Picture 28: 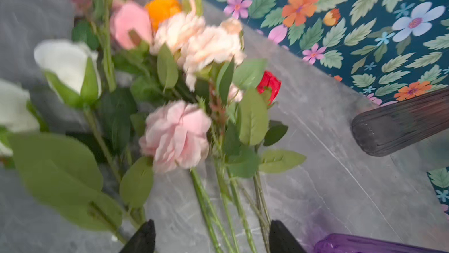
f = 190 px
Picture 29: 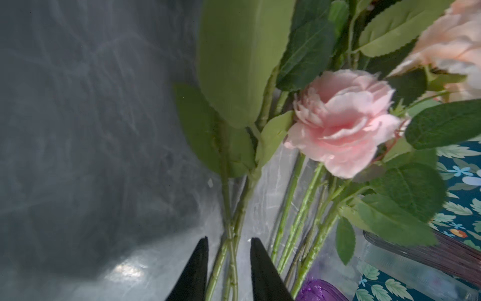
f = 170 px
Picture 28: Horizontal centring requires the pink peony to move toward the right.
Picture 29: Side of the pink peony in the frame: right.
